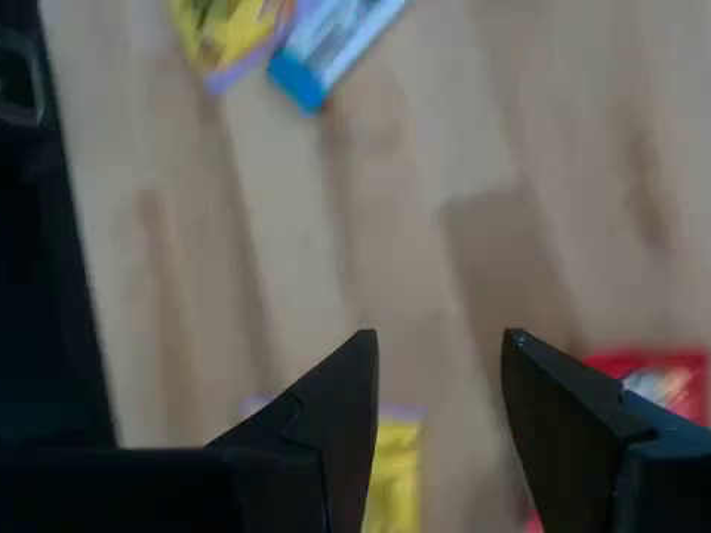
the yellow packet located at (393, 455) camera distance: 196 millimetres
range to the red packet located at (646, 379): 168 millimetres
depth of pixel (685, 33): 177 millimetres
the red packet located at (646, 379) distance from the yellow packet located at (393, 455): 102 millimetres
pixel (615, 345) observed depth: 180 millimetres
